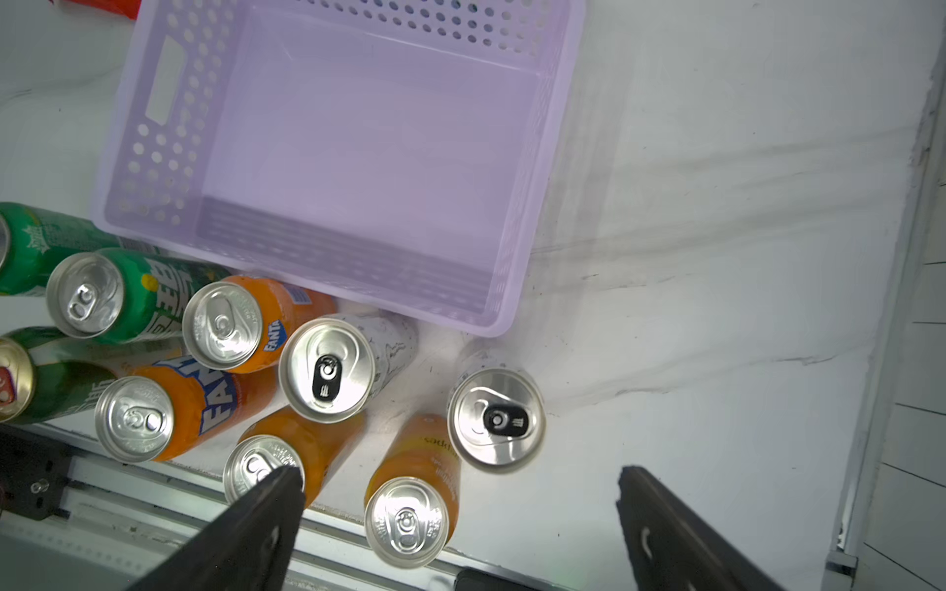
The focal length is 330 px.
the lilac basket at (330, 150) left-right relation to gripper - Left
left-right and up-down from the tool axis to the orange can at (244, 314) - 145 millimetres left, 21 millimetres down
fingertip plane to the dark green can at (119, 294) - 137 millimetres
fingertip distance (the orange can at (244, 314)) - 194 millimetres
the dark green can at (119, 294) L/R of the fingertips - Left
